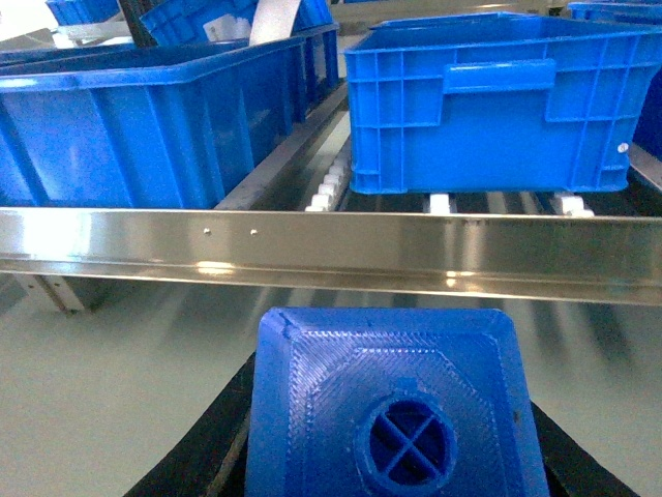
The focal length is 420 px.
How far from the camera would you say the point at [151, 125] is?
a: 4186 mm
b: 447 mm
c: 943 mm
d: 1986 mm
b
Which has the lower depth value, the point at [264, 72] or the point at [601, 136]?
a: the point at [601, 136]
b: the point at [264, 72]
a
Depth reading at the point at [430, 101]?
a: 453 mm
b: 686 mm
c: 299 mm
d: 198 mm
a
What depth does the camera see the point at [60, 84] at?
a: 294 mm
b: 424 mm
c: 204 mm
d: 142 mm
b
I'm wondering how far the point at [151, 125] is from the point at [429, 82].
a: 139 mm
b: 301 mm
b
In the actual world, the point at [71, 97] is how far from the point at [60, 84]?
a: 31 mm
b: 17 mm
b
